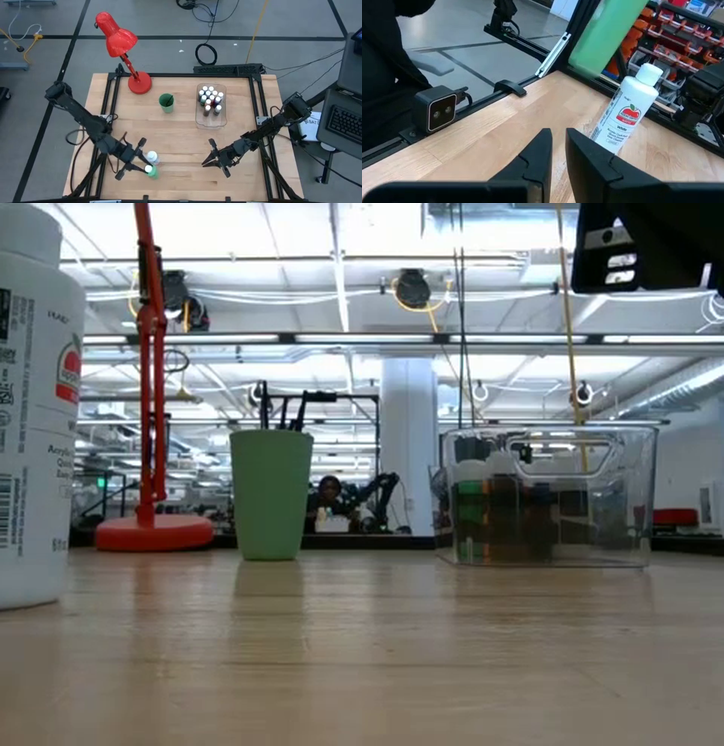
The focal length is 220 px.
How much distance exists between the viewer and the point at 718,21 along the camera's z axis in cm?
170.3

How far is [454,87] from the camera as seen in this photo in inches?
73.33

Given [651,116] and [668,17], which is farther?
[668,17]

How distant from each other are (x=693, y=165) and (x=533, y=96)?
35.2 centimetres

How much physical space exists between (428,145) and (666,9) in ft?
7.201

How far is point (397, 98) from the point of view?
0.602 metres

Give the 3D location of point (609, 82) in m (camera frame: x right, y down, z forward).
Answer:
(0.189, -0.055, 0.628)

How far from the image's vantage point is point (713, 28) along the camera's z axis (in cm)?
171.7

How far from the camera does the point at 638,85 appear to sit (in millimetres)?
288

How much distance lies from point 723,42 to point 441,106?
6.982 ft

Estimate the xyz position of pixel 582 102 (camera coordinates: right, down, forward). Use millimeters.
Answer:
(92, 2, 515)

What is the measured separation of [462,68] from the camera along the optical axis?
2214 mm

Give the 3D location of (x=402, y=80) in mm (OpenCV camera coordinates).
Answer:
(-427, -63, 648)

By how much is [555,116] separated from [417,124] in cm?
23.7

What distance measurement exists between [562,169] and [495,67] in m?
2.312

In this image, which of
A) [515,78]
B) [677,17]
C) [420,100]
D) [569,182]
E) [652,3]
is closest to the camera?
[420,100]

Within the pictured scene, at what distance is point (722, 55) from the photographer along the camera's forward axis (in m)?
1.734

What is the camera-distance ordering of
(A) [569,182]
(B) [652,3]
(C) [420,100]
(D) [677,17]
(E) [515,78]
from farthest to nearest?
(E) [515,78] > (B) [652,3] > (D) [677,17] > (A) [569,182] > (C) [420,100]

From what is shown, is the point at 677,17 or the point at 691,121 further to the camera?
the point at 677,17

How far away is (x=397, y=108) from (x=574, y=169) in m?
0.651

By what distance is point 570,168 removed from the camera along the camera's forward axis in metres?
0.093

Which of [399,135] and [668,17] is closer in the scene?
[399,135]

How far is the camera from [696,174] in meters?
0.426
